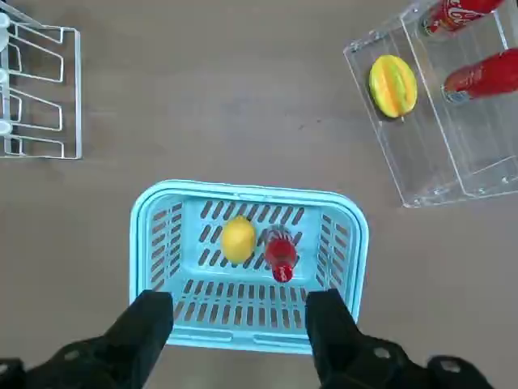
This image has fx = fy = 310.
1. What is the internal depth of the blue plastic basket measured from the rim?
around 7.1 inches
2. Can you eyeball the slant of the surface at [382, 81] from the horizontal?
around 27 degrees
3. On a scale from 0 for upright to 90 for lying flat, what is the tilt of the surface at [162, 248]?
around 5 degrees
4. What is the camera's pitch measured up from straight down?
around 8 degrees
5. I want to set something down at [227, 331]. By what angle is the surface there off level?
around 77 degrees
